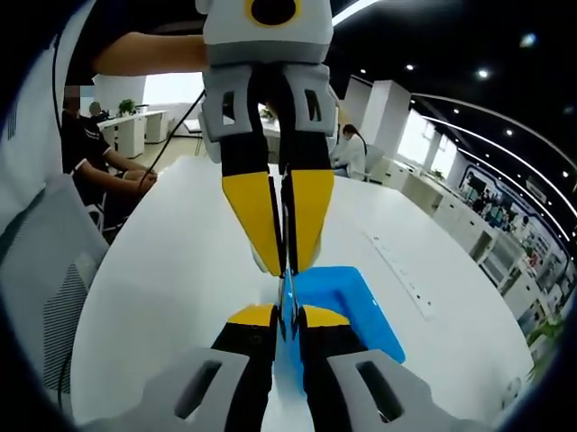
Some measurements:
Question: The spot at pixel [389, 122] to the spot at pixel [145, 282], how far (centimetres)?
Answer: Around 453.0 centimetres.

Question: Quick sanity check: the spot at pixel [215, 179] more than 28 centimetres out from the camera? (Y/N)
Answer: Y.

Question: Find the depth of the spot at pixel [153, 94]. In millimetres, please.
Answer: Around 2811 millimetres.

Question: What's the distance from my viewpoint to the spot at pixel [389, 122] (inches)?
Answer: Around 132.1 inches.

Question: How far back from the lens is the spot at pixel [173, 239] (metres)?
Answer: Around 0.292 metres.

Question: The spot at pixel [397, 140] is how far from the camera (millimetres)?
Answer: Around 3633 millimetres.

